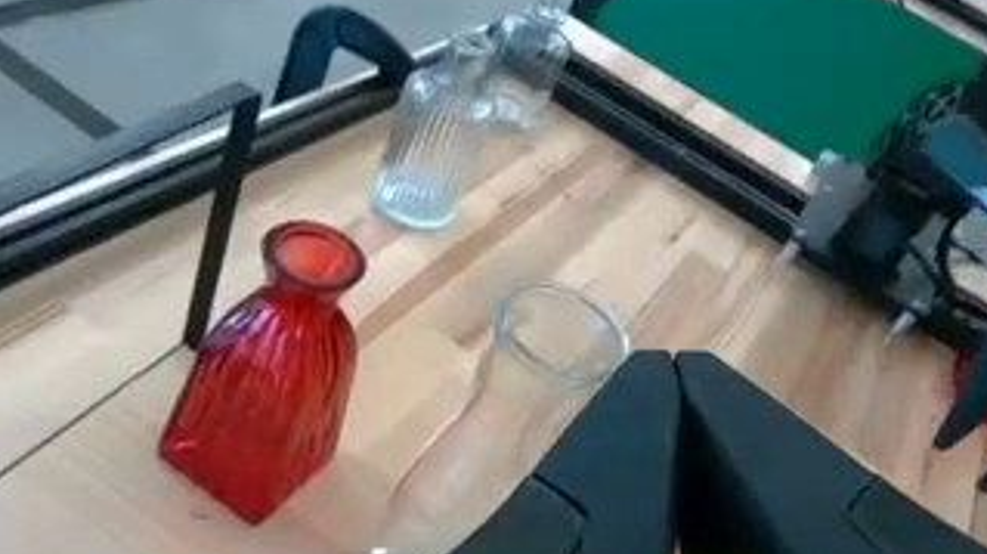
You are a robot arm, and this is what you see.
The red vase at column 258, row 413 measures 5.6 centimeters across.
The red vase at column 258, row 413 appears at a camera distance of 37.2 centimeters.
